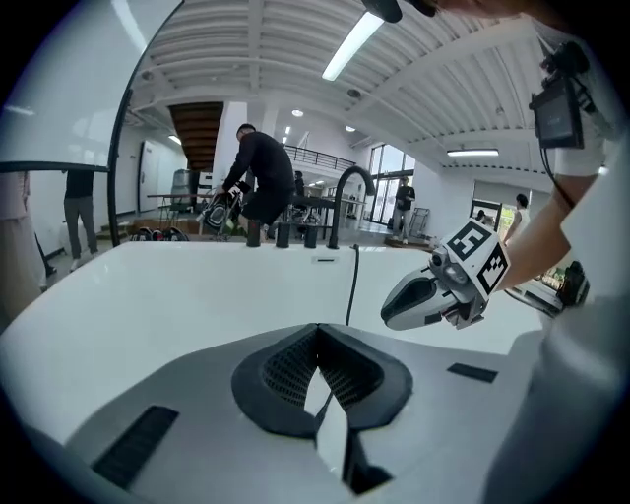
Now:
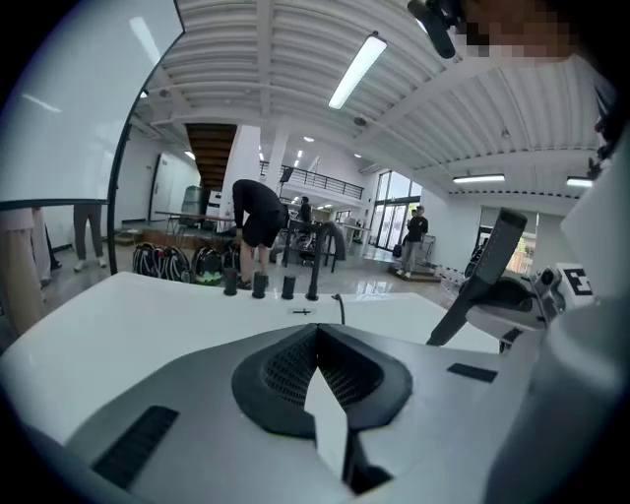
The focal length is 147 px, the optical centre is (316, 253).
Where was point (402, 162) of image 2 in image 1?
[395, 135]
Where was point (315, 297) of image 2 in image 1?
[336, 247]
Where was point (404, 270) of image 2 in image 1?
[400, 238]
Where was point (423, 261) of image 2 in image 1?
[418, 233]
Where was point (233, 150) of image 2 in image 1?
[221, 128]
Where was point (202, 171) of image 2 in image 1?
[189, 154]
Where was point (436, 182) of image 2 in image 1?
[430, 156]
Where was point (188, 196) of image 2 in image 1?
[177, 180]
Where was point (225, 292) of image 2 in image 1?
[249, 244]
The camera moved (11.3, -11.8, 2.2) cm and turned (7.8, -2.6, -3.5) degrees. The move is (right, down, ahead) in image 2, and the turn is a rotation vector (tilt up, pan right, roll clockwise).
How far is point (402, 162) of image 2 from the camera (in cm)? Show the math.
Same point in image 1: (395, 135)
Lens distortion: too large to triangulate
Depth ≈ 316.1 cm
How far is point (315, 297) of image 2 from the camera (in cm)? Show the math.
Same point in image 1: (336, 247)
Lens distortion: small
Without the rotation = (336, 247) rotated by (-7.8, 2.6, 3.5) degrees = (343, 269)
Parallax in x = 343 − 315 = 28 px
Pixels from centre = 343 − 316 = 27 px
Depth = (focal length × move right − pixels from centre × move ahead) / parallax = (147 × 11.3 − 27 × 2.2) / 28 = (1661.1 − 59.4) / 28 = 1601.7 / 28 = 57.2 cm
